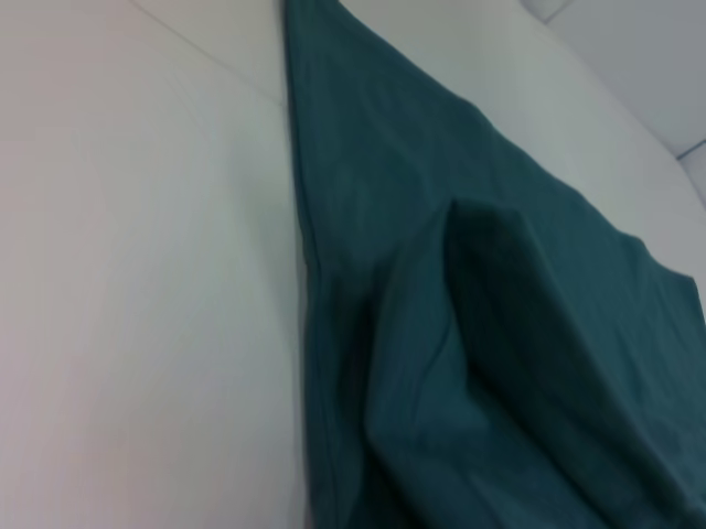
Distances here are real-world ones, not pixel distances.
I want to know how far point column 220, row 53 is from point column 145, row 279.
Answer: I get 0.148 m.
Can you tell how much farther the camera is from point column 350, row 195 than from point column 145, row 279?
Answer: It's 0.113 m deeper.
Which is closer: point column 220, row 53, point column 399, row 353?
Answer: Point column 399, row 353 is the nearer one.
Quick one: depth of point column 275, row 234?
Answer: 0.275 m from the camera.
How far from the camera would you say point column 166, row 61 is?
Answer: About 0.286 m from the camera.
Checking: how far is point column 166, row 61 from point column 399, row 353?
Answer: roughly 0.157 m
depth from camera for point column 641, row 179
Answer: 0.847 m.
